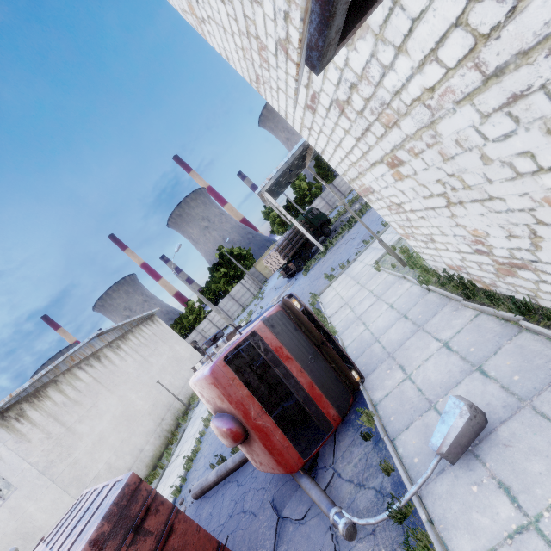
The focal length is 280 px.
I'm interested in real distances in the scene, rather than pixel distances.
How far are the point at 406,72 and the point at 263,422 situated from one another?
6.06 metres

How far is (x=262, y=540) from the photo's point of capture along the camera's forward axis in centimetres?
566

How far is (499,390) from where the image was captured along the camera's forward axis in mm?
4215

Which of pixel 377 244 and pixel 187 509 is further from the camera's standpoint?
pixel 377 244

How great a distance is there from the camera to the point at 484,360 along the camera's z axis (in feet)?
15.7

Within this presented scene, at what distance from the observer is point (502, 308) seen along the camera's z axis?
505 centimetres

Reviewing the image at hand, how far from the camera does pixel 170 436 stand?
18.7 metres

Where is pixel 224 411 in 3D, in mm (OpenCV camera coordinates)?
(-1129, 2988, 6070)

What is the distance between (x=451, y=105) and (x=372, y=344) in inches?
251

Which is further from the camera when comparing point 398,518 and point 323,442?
point 323,442

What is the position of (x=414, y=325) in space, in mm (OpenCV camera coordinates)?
(3543, 1283, 7020)

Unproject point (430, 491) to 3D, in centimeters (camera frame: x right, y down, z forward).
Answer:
(222, 309, 395)

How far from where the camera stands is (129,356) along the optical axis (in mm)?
21344

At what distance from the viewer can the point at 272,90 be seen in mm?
6277

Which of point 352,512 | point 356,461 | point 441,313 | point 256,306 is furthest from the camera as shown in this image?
point 256,306

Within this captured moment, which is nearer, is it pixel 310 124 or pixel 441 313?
pixel 310 124

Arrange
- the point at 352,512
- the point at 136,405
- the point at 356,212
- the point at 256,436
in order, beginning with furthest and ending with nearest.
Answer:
the point at 356,212, the point at 136,405, the point at 256,436, the point at 352,512

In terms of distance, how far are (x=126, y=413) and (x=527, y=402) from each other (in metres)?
20.1

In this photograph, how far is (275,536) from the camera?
17.9 feet

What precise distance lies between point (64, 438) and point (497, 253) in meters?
19.3

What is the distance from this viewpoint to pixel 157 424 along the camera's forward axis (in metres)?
18.6

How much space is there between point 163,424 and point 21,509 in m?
7.41

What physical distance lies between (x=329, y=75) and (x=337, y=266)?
14221 mm
